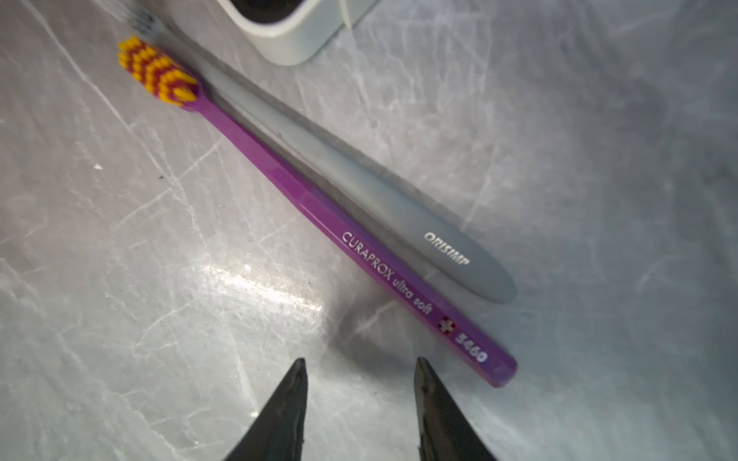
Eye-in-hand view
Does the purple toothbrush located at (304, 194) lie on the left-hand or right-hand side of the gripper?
Confirmed: left.
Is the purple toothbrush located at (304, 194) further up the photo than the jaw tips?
Yes.
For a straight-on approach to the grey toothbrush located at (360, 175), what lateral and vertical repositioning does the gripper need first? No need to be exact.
0 in to the left and 2 in up should do it.
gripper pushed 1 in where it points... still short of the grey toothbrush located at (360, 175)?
Yes.
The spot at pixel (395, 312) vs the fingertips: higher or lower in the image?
The spot at pixel (395, 312) is higher in the image.
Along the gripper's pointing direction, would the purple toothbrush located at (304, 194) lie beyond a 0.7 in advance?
Yes.
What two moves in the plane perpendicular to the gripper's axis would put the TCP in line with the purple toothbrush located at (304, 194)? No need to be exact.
To center the purple toothbrush located at (304, 194) on the tool axis, the gripper moves 1 in to the left and 2 in up.
